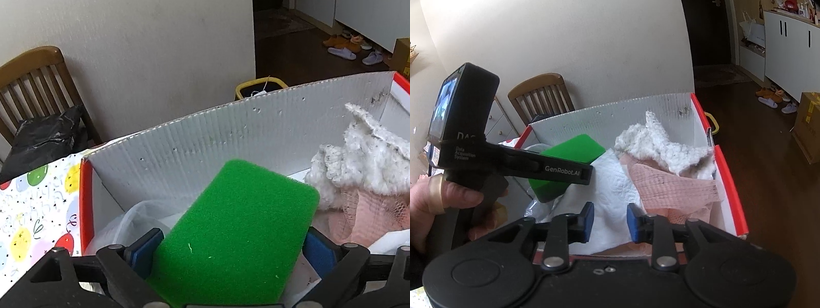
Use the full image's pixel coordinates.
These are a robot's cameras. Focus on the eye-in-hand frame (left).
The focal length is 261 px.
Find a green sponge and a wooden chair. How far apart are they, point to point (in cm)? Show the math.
Green sponge: at (239, 234), depth ≈ 13.4 cm
Wooden chair: at (28, 91), depth ≈ 73.7 cm
Difference across the image ≈ 85.9 cm
Depth difference = 73.7 - 13.4 = 60.3 cm
Total distance = √(difference across the image² + depth difference²) = √(85.9² + 60.3²) = 105.0 cm
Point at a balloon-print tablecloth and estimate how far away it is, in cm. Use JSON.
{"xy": [20, 216], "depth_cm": 26.2}
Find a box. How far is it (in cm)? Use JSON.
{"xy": [236, 126], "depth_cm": 19.4}
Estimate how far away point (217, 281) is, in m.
0.12
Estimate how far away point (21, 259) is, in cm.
22.5
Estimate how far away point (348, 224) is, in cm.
16.7
